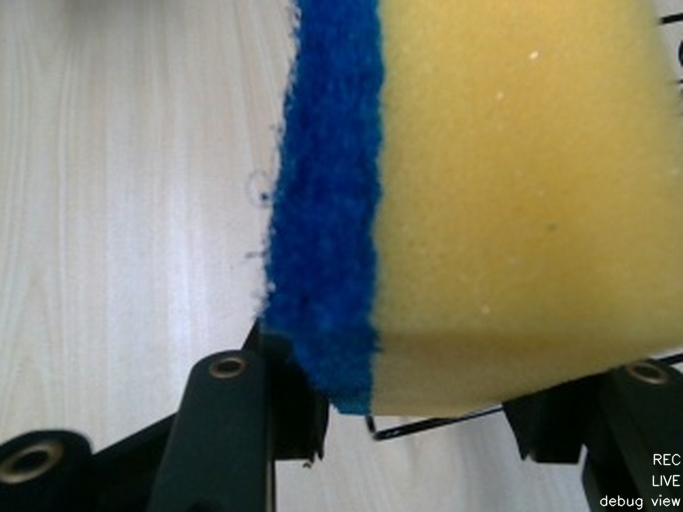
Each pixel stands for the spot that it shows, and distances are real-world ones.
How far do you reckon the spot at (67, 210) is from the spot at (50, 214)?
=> The spot at (67, 210) and the spot at (50, 214) are 0.9 cm apart.
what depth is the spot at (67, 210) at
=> From the lens, the spot at (67, 210) is about 25.9 cm away.
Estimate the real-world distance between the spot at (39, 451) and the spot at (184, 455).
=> As the crow flies, the spot at (39, 451) to the spot at (184, 455) is 1.9 cm.
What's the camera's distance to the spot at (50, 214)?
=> From where the picture was taken, the spot at (50, 214) is about 25.9 cm away.
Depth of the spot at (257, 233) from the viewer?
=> From where the picture was taken, the spot at (257, 233) is about 24.4 cm away.
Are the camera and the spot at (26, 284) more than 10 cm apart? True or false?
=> true
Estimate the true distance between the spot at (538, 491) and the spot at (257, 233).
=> Measured point to point, the spot at (538, 491) and the spot at (257, 233) are 17.7 cm apart.
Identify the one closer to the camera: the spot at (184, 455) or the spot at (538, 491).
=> Of the spot at (184, 455) and the spot at (538, 491), nearest the camera position is the spot at (184, 455).
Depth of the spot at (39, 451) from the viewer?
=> In this image, the depth of the spot at (39, 451) is roughly 5.8 cm.
